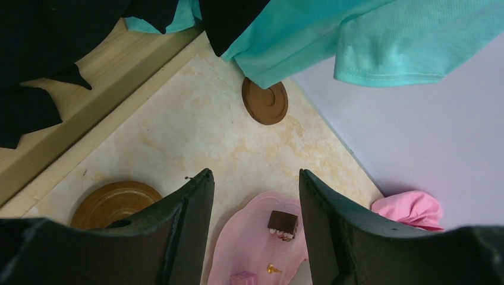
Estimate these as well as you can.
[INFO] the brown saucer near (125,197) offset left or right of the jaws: 162 mm left.
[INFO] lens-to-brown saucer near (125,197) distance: 315 mm.
